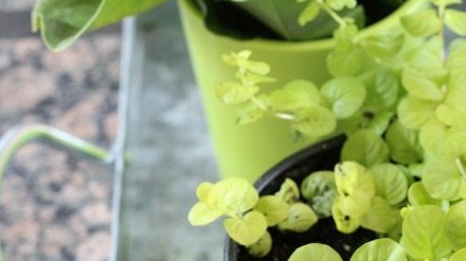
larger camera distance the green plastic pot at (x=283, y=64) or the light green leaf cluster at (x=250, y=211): The green plastic pot
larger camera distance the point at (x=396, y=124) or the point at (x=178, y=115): The point at (x=178, y=115)
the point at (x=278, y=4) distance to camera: 79.5 centimeters
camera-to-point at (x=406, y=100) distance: 72.7 centimeters
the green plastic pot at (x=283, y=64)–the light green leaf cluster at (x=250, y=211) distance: 13.8 centimeters
